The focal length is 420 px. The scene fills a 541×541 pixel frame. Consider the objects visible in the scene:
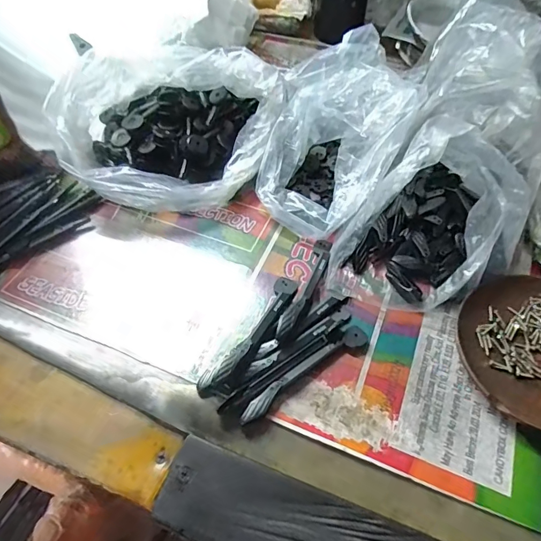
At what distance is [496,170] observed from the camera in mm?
310

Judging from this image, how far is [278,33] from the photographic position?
567 millimetres

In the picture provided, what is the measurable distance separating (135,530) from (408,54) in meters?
0.64

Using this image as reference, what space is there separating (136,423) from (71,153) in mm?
228

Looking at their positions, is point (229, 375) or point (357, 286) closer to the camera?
point (229, 375)

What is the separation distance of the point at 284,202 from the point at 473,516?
25.8cm

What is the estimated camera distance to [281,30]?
22.23 inches

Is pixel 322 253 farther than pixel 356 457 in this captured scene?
Yes

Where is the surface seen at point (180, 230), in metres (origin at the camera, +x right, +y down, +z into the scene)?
(-0.080, -0.036, 0.371)

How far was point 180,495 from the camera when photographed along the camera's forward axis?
0.24 m

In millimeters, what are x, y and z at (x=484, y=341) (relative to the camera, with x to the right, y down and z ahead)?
(151, 50, 294)

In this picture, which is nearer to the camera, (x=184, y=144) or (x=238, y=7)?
(x=184, y=144)

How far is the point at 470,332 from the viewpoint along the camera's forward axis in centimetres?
29.5

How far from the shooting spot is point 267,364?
0.29 metres

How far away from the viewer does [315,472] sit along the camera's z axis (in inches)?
10.16

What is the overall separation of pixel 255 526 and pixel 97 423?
0.388ft

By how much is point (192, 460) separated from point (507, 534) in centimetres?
18.7

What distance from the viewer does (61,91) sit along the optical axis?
0.36m

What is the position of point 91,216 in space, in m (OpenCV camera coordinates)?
(-0.162, -0.049, 0.376)

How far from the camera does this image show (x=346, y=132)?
0.39 metres

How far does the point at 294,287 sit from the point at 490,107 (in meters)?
0.21

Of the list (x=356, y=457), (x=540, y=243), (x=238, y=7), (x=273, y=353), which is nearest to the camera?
(x=356, y=457)

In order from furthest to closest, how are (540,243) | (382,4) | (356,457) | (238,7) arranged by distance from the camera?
(382,4), (238,7), (540,243), (356,457)
